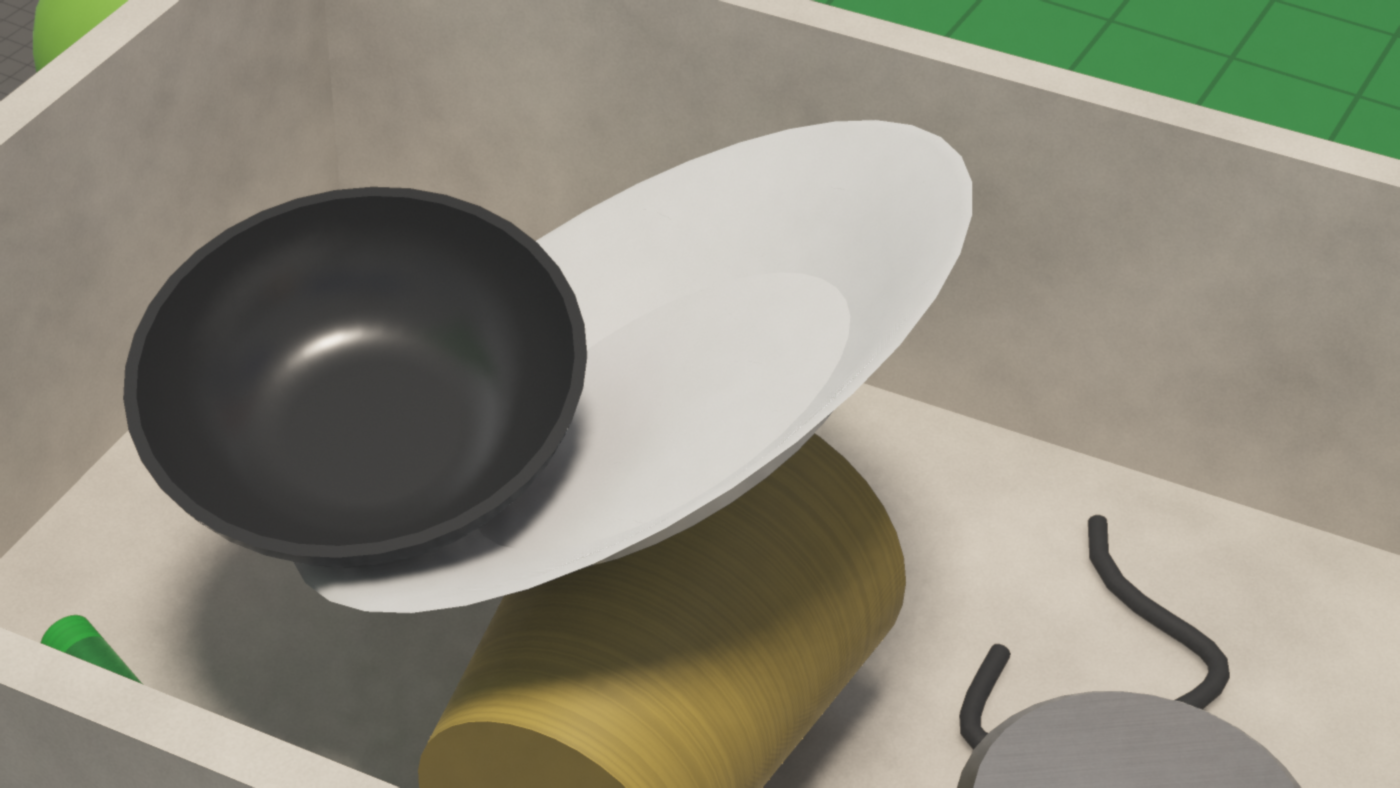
distance from camera to the bowl seen at (356, 375) = 571 millimetres.
z offset the point at (1120, 226) from the point at (703, 595) = 107 millimetres.
farther from viewpoint the point at (832, 433) vs the point at (9, 634) = The point at (832, 433).
the cup seen at (683, 646) ↔ the bowl seen at (356, 375) distance = 116 millimetres.
the cup seen at (683, 646) depth from viewpoint = 513 millimetres.
